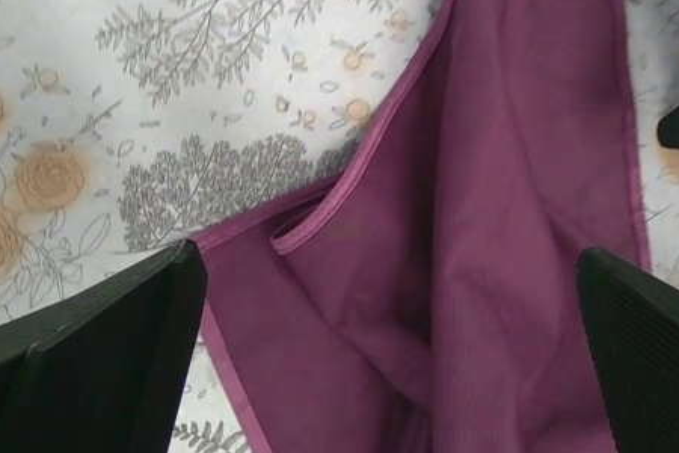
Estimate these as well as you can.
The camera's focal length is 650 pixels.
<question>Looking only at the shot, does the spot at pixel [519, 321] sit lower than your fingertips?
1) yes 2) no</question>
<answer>1) yes</answer>
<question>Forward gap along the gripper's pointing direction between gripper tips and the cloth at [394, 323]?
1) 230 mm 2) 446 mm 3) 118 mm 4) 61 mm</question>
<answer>4) 61 mm</answer>
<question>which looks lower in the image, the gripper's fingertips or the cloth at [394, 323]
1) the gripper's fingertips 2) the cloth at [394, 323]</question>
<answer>2) the cloth at [394, 323]</answer>
